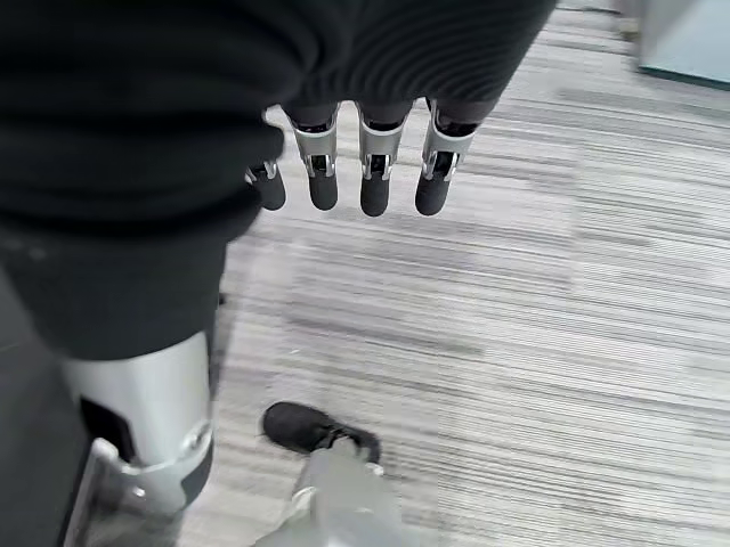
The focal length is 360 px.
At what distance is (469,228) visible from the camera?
0.62 metres

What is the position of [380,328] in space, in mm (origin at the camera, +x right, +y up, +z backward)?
(51, -62, -581)

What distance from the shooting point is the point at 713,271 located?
22.56 inches

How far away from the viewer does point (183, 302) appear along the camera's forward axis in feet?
0.21

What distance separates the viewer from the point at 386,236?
620mm

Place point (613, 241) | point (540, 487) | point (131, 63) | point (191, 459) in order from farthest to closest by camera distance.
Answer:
point (613, 241)
point (540, 487)
point (191, 459)
point (131, 63)

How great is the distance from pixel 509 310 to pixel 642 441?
0.26 m

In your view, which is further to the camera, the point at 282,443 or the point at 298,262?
the point at 298,262

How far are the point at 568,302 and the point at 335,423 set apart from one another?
0.41 metres

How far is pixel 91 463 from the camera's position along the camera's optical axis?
12.85 inches

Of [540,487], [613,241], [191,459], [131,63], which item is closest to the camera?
[131,63]

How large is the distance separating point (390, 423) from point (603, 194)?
1.734 feet

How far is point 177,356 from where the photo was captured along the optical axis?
0.228 ft

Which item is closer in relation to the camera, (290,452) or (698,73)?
(290,452)

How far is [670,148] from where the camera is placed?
2.069ft

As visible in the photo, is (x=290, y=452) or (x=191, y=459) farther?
(x=290, y=452)

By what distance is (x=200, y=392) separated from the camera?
3.12 inches

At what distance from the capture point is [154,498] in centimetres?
8.6

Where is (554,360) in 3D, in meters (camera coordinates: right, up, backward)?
(0.317, -0.107, -0.554)

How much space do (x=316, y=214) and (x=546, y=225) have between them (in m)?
0.39

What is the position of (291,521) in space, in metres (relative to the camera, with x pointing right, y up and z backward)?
(-0.048, -0.193, -0.301)

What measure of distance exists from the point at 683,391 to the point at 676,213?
293mm

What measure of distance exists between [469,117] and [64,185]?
0.321 feet
